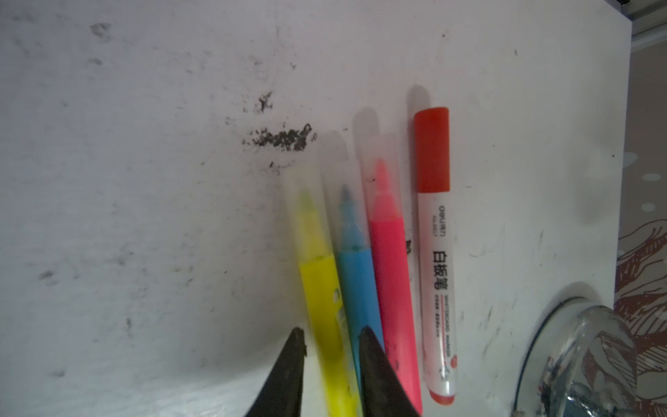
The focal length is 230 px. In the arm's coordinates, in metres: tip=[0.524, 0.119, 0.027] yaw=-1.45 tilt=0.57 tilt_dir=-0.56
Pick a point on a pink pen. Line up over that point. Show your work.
Pink pen: pixel (378, 149)
Going straight down, the gripper lands at: (330, 338)
Offset right in the picture ≈ 0.030 m
Offset up in the picture ≈ 0.075 m
Picture right, in the arm's axes = (cos(yaw), sin(yaw)) = (cos(-1.45), sin(-1.45)) = (0.121, -0.993)
Picture up, in the arm's axes = (-sin(yaw), cos(yaw)) = (0.993, 0.121)
Move = offset right * picture right + offset up * picture up = 0.030 * (0.121, -0.993) + 0.075 * (0.993, 0.121) = (0.078, -0.021) m
New position = tip + move = (0.524, 0.119) + (0.078, -0.021) = (0.602, 0.098) m
Distance to move = sqrt(0.078^2 + (-0.021)^2) = 0.081 m
Lined up already (within 0.02 m)? 0.081 >= 0.02, so no
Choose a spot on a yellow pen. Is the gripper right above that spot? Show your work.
Yellow pen: pixel (304, 197)
Going straight down, the gripper lands at: (330, 338)
Offset right in the picture ≈ -0.007 m
Offset up in the picture ≈ 0.053 m
Picture right, in the arm's axes = (cos(yaw), sin(yaw)) = (cos(-1.45), sin(-1.45)) = (0.121, -0.993)
Picture up, in the arm's axes = (-sin(yaw), cos(yaw)) = (0.993, 0.121)
Move = offset right * picture right + offset up * picture up = -0.007 * (0.121, -0.993) + 0.053 * (0.993, 0.121) = (0.052, 0.013) m
New position = tip + move = (0.524, 0.119) + (0.052, 0.013) = (0.576, 0.132) m
Distance to move = sqrt(0.052^2 + 0.013^2) = 0.054 m
Lined up (within 0.02 m)? 0.054 >= 0.02, so no
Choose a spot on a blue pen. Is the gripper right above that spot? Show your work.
Blue pen: pixel (346, 209)
Going straight down, the gripper lands at: (330, 338)
Offset right in the picture ≈ 0.012 m
Offset up in the picture ≈ 0.048 m
Picture right, in the arm's axes = (cos(yaw), sin(yaw)) = (cos(-1.45), sin(-1.45)) = (0.121, -0.993)
Picture up, in the arm's axes = (-sin(yaw), cos(yaw)) = (0.993, 0.121)
Move = offset right * picture right + offset up * picture up = 0.012 * (0.121, -0.993) + 0.048 * (0.993, 0.121) = (0.049, -0.006) m
New position = tip + move = (0.524, 0.119) + (0.049, -0.006) = (0.573, 0.113) m
Distance to move = sqrt(0.049^2 + (-0.006)^2) = 0.049 m
Lined up (within 0.02 m)? 0.049 >= 0.02, so no
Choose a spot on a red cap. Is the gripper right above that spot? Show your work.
Red cap: pixel (431, 119)
Going straight down, the gripper lands at: (330, 338)
Offset right in the picture ≈ 0.053 m
Offset up in the picture ≈ 0.088 m
Picture right, in the arm's axes = (cos(yaw), sin(yaw)) = (cos(-1.45), sin(-1.45)) = (0.121, -0.993)
Picture up, in the arm's axes = (-sin(yaw), cos(yaw)) = (0.993, 0.121)
Move = offset right * picture right + offset up * picture up = 0.053 * (0.121, -0.993) + 0.088 * (0.993, 0.121) = (0.094, -0.042) m
New position = tip + move = (0.524, 0.119) + (0.094, -0.042) = (0.618, 0.077) m
Distance to move = sqrt(0.094^2 + (-0.042)^2) = 0.103 m
Lined up (within 0.02 m)? 0.103 >= 0.02, so no
